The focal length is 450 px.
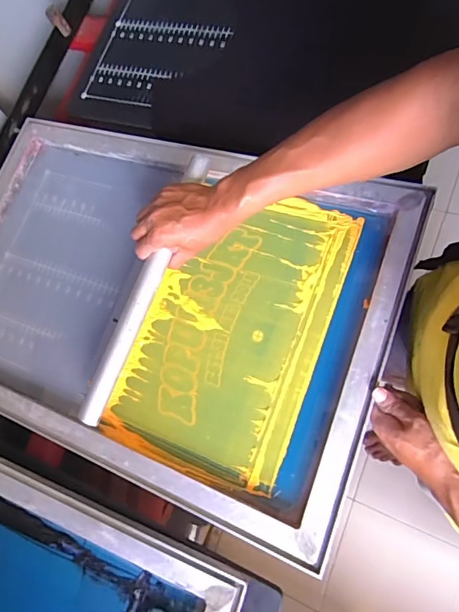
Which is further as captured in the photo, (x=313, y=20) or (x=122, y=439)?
(x=313, y=20)

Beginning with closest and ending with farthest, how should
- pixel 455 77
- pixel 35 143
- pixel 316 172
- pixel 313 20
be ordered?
pixel 455 77
pixel 316 172
pixel 35 143
pixel 313 20

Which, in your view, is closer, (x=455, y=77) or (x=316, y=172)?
(x=455, y=77)

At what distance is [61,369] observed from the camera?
63.2 cm

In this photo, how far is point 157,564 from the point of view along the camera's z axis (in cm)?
51.4

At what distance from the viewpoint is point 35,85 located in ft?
2.54

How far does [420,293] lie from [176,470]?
1.305ft

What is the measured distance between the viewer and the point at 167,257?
1.731ft

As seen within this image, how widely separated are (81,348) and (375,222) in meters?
0.44

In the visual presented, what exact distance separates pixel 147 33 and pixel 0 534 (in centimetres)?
83.7

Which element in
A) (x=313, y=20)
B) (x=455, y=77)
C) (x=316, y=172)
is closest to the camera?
(x=455, y=77)

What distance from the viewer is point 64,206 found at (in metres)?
0.71

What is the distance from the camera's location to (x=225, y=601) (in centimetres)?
50.1

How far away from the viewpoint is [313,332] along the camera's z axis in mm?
574

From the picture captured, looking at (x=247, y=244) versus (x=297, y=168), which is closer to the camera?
(x=297, y=168)

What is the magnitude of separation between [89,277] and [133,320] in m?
0.19

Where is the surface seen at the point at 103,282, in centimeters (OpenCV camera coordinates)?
(-19.7, -3.7, 65.7)

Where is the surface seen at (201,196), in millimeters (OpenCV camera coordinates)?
(-38, -127, 509)

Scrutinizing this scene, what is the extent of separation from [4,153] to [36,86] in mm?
153

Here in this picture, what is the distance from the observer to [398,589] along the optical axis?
1.19m

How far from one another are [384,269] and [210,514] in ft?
1.16

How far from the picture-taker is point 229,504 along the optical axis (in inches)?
20.26

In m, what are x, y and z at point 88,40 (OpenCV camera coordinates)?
(-0.279, -0.513, 0.826)
